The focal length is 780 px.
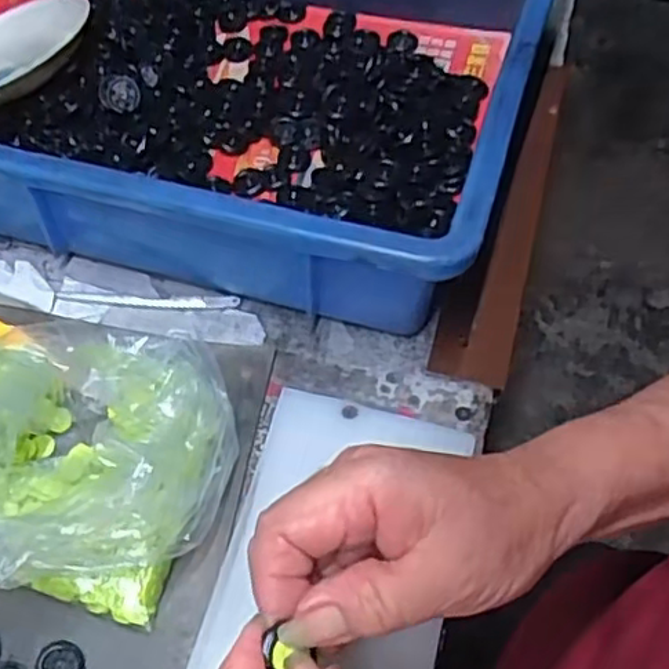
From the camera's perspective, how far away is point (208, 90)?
0.503 m

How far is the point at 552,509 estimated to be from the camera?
25.9cm

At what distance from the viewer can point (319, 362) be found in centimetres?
40.2

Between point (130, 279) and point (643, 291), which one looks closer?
point (130, 279)

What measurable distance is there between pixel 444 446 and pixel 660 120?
1.258 metres

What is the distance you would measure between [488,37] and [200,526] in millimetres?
380

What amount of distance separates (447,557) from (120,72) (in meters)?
0.375

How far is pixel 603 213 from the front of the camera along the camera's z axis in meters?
1.332

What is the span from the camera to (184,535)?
31.4 cm

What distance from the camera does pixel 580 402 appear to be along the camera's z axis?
3.776ft

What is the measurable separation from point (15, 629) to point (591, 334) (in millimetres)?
1043

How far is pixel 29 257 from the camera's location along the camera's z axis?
0.433 m

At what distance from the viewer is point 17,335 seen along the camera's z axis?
0.382m

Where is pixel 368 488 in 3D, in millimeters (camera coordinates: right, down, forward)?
(10, 48, 239)

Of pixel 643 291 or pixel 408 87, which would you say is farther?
pixel 643 291

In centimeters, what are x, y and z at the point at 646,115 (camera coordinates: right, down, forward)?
(52.0, -36.5, 147.0)

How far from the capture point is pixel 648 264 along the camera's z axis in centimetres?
127.5

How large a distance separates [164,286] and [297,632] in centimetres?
23.8

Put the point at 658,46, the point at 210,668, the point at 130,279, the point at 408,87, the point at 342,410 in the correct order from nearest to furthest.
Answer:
the point at 210,668 < the point at 342,410 < the point at 130,279 < the point at 408,87 < the point at 658,46

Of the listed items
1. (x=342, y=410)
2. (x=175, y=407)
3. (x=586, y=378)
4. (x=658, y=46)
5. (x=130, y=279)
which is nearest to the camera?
(x=175, y=407)

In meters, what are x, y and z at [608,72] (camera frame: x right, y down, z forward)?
(0.477, -0.457, 1.533)

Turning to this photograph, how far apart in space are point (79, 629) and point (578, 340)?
1.012 meters

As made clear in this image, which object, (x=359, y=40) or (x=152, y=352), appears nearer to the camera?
(x=152, y=352)
